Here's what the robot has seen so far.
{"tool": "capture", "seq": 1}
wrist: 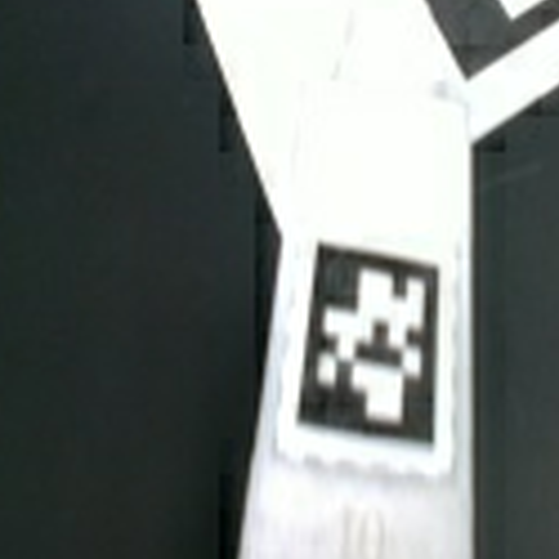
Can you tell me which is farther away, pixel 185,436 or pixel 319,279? Pixel 185,436
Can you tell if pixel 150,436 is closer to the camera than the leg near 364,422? No
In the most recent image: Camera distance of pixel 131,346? 143 mm
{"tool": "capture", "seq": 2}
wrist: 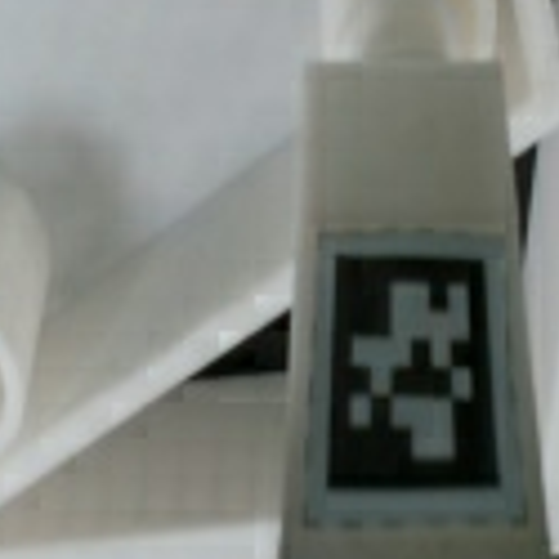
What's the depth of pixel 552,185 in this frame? 163 mm
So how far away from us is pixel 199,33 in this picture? 158 mm
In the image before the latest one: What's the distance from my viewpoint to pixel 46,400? 140 mm
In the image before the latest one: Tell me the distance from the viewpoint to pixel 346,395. 98 mm
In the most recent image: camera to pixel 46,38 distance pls 159 mm
